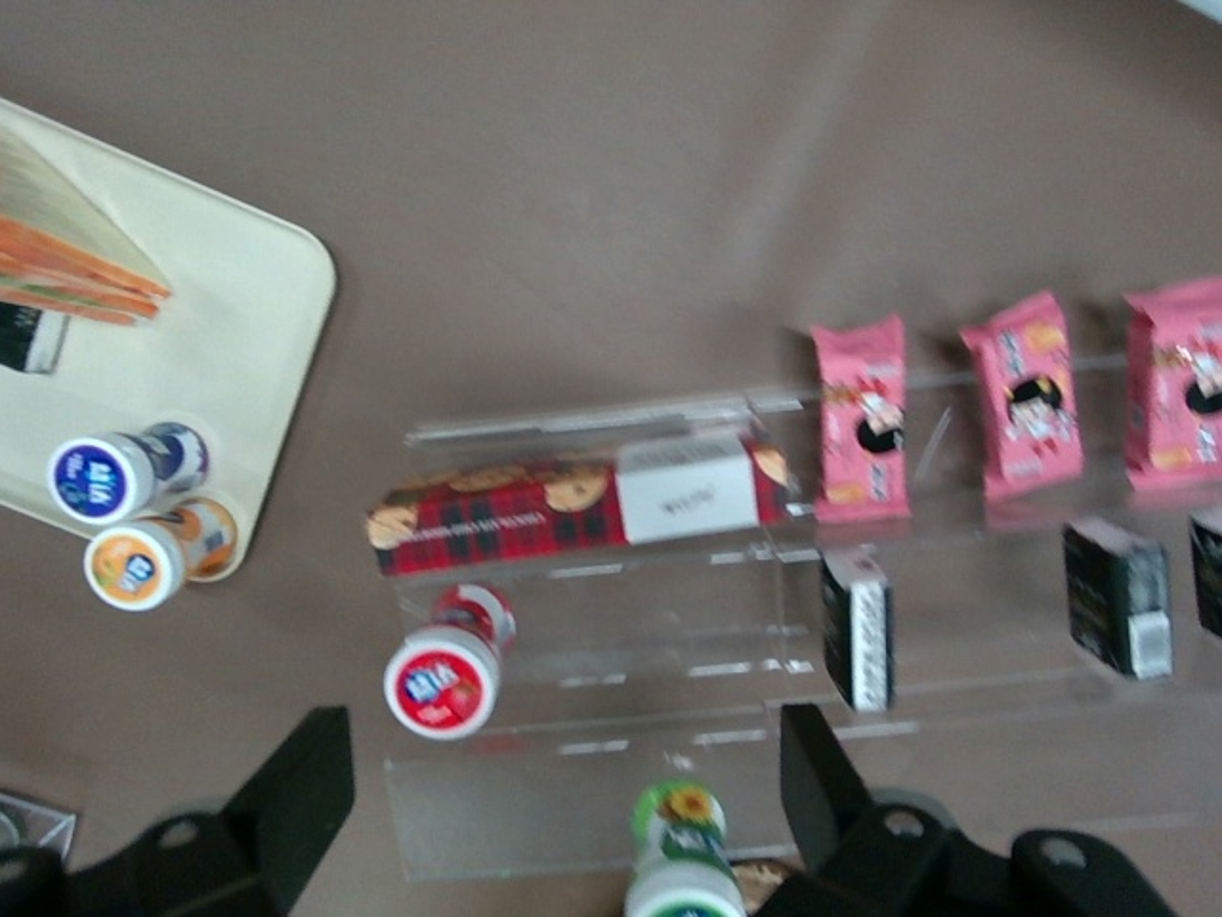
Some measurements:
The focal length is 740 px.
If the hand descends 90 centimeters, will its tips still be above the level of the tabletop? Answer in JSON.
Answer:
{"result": false}
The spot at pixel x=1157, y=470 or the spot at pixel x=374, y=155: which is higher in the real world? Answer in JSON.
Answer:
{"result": "spot at pixel x=1157, y=470"}
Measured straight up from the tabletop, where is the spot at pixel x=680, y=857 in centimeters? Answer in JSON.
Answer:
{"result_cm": 21.0}
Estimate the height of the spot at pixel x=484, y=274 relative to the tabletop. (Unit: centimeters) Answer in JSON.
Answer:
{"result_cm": 0.0}
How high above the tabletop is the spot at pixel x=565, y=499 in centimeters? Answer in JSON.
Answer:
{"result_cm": 11.1}
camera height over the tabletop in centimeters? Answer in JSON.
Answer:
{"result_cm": 51.1}
